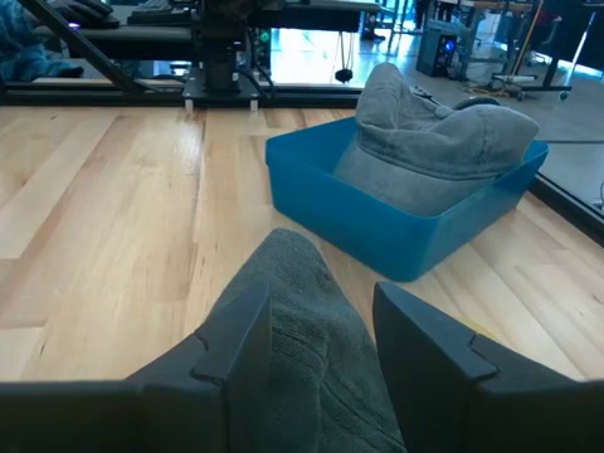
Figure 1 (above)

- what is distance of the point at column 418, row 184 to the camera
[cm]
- 37.1 centimetres
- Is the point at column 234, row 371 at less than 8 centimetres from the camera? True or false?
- true
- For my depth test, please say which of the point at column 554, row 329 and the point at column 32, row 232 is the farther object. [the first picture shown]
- the point at column 32, row 232
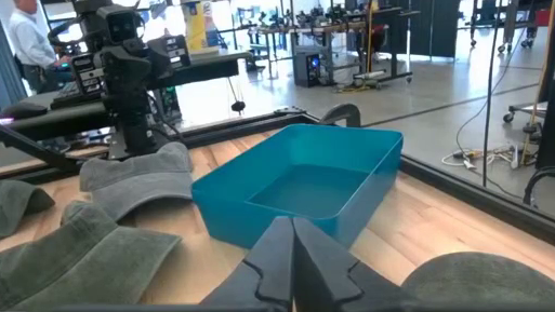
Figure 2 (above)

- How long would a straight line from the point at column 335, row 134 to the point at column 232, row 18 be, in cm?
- 485.3 centimetres
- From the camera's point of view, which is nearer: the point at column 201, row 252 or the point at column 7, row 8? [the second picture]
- the point at column 201, row 252
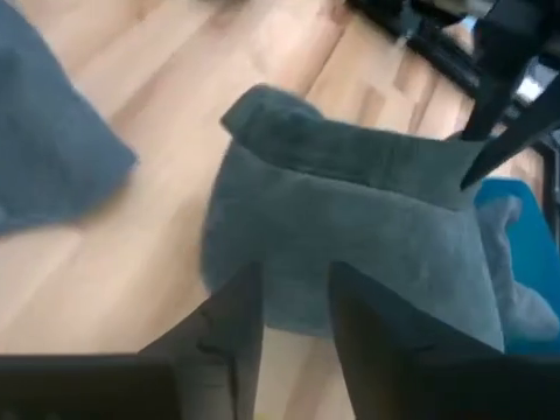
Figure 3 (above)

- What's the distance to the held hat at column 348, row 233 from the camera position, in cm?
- 17.4 centimetres
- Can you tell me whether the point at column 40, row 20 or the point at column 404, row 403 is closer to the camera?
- the point at column 404, row 403
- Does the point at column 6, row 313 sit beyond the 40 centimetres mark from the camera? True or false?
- false
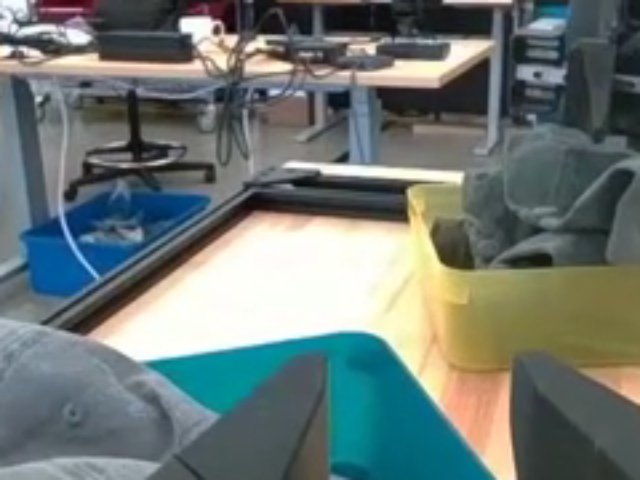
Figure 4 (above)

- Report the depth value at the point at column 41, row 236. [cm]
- 318.3 centimetres
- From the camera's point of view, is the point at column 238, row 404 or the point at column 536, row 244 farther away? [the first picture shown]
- the point at column 536, row 244
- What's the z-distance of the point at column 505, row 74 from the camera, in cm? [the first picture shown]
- 466.4 centimetres
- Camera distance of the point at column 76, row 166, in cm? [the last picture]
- 423.3 centimetres
